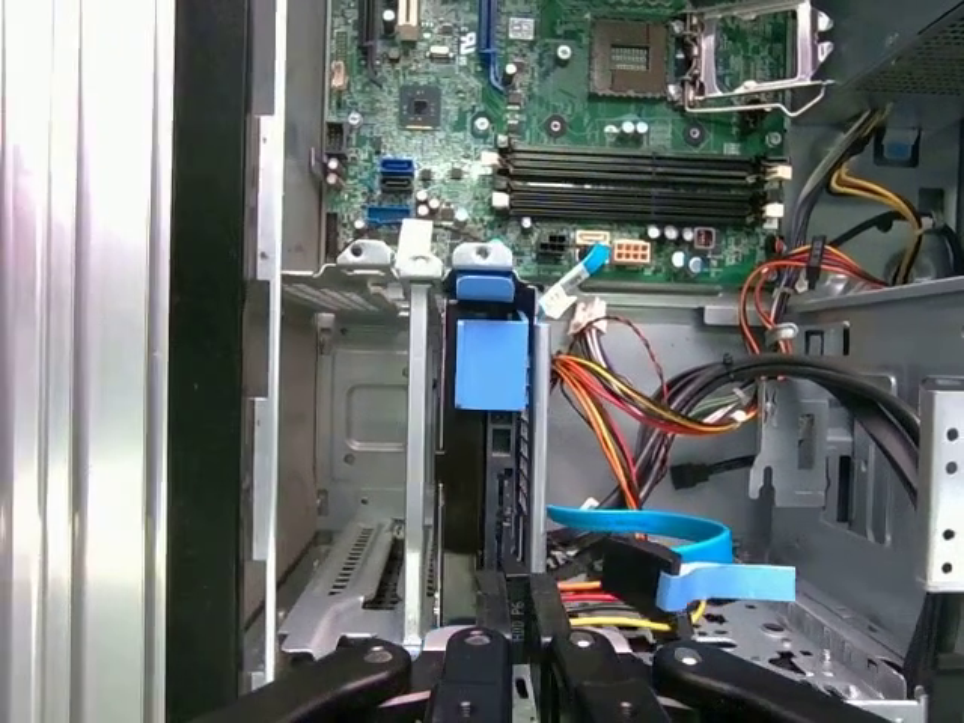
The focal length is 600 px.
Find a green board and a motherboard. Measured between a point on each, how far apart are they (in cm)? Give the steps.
Green board: at (550, 86), depth ~ 31.5 cm
Motherboard: at (527, 124), depth ~ 31.4 cm
Difference across the image ~ 2.4 cm
Depth difference = 31.5 - 31.4 = 0.1 cm
Straight-line distance = sqrt(difference across the image**2 + depth difference**2) = sqrt(2.4**2 + 0.1**2) = 2.4 cm
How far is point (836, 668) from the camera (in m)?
0.21
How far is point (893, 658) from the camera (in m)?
0.22
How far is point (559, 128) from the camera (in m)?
0.32
